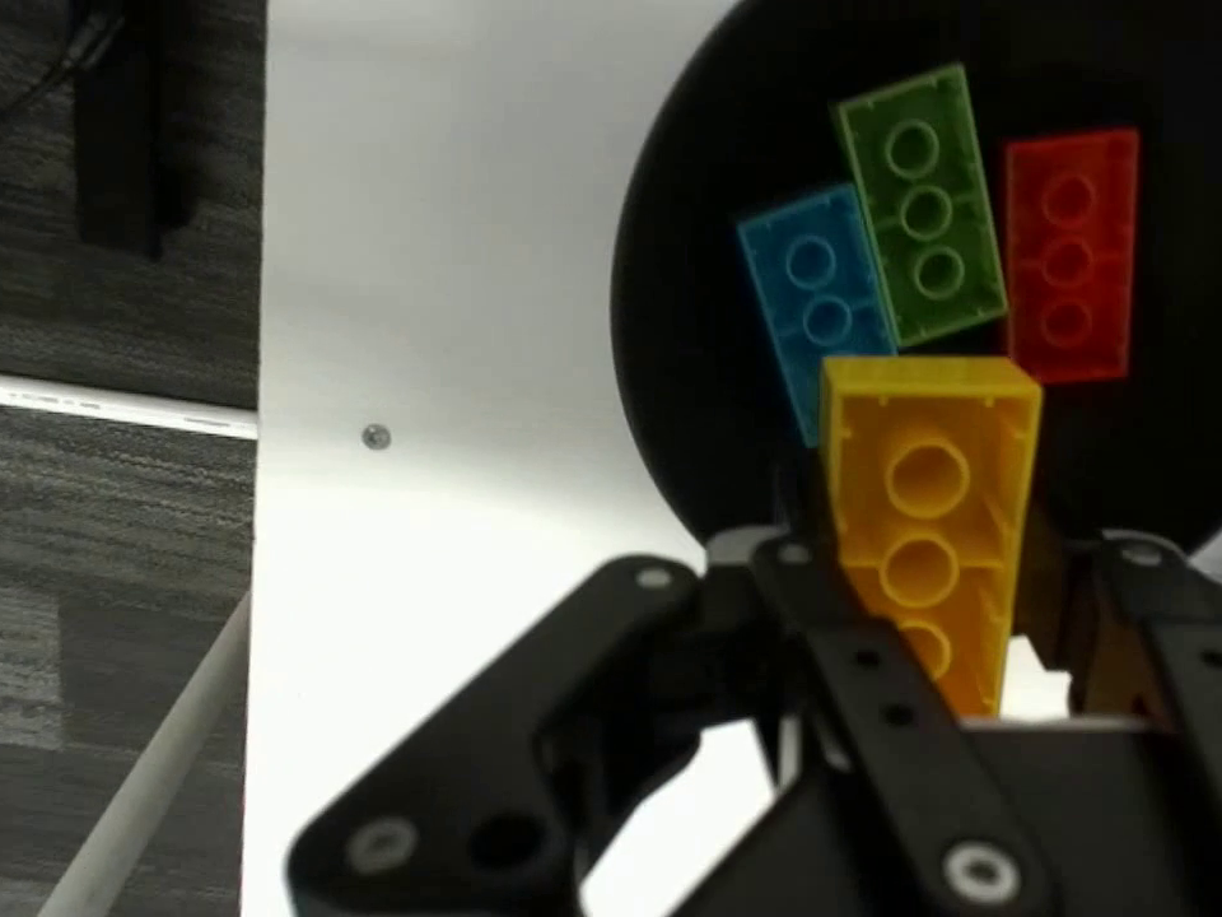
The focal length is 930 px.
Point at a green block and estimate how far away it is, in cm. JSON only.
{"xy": [926, 204], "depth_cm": 22.9}
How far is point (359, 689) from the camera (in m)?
0.31
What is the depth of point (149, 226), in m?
0.93
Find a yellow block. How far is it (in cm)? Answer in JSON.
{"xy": [926, 438], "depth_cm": 14.9}
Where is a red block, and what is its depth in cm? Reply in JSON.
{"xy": [1072, 254], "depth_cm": 23.2}
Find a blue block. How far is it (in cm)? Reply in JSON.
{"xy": [812, 275], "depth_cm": 22.8}
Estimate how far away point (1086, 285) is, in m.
0.23
